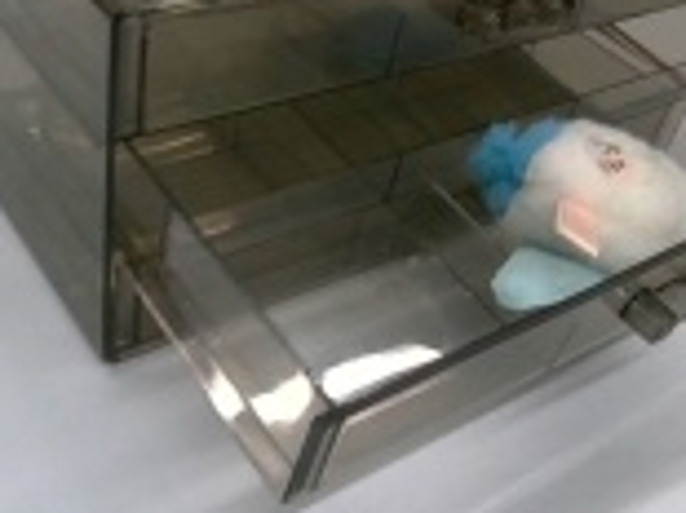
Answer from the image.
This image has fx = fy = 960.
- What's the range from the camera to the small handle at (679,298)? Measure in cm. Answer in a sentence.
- The small handle at (679,298) appears at a camera distance of 25 cm.
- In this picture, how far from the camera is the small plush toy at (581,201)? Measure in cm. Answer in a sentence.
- The range from the camera to the small plush toy at (581,201) is 23 cm.
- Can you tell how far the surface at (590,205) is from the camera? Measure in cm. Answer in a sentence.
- The range from the camera to the surface at (590,205) is 23 cm.
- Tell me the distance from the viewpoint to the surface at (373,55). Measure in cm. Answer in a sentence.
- From the viewpoint of this photo, the surface at (373,55) is 24 cm away.
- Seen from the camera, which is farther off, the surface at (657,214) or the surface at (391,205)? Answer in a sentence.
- Measured from the camera, the farther of the surface at (657,214) and the surface at (391,205) is the surface at (391,205).
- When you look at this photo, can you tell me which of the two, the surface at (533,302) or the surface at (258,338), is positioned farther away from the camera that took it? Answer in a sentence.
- Seen from the camera, of the surface at (533,302) and the surface at (258,338) the further one is the surface at (533,302).
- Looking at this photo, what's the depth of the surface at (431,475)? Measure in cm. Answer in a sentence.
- From where the picture was taken, the surface at (431,475) is about 25 cm away.
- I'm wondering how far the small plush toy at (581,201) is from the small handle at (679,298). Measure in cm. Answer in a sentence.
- The 3D distance between the small handle at (679,298) and the small plush toy at (581,201) comes to 4 cm.
